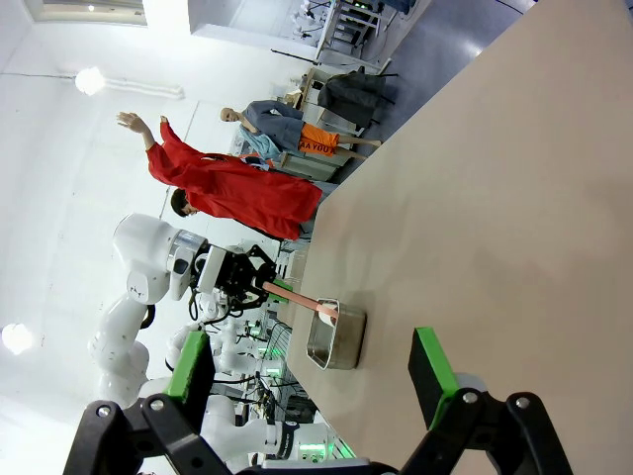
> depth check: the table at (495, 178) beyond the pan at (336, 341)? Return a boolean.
False
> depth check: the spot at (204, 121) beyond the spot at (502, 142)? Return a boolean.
True
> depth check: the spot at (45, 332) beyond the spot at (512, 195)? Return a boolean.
True
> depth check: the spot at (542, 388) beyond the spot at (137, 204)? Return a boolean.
False
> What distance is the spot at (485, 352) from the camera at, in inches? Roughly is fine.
The depth of the spot at (485, 352) is 12 in.
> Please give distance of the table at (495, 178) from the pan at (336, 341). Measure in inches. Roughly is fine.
In the real scene, the table at (495, 178) and the pan at (336, 341) are separated by 14 in, point to point.
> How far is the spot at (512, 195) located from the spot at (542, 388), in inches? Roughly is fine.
The straight-line distance between the spot at (512, 195) and the spot at (542, 388) is 7 in.
